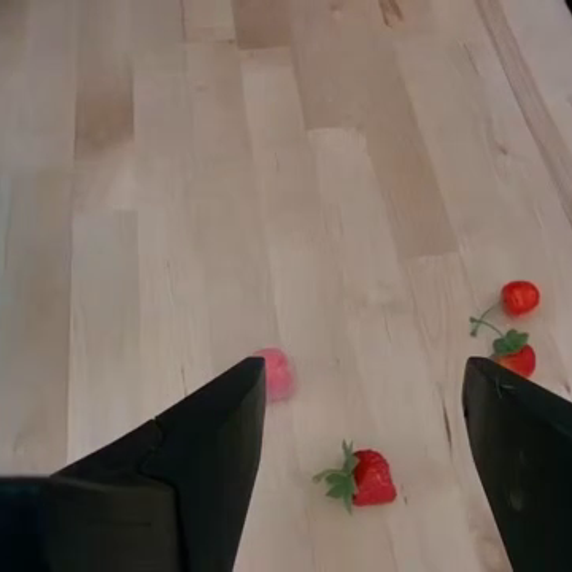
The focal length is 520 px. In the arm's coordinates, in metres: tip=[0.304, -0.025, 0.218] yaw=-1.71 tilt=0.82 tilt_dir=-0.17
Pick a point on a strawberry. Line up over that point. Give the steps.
Strawberry: at (367, 475)
Spot straight below the gripper: (329, 492)
Offset right in the picture ≈ 0.021 m
Offset up in the picture ≈ 0.007 m
Picture right, in the arm's axes = (cos(yaw), sin(yaw)) = (cos(-1.71), sin(-1.71)) = (-0.139, -0.990)
Picture up, in the arm's axes = (-sin(yaw), cos(yaw)) = (0.990, -0.139)
Move = offset right × picture right + offset up × picture up = 0.021 × (-0.139, -0.990) + 0.007 × (0.990, -0.139) = (0.004, -0.022) m
Goal = tip + move = (0.304, -0.025) + (0.004, -0.022) = (0.308, -0.047) m
Distance to move = √(0.004² + (-0.022)²) = 0.022 m
Already lined up (within 0.02 m)? 0.022 ≥ 0.02, so no
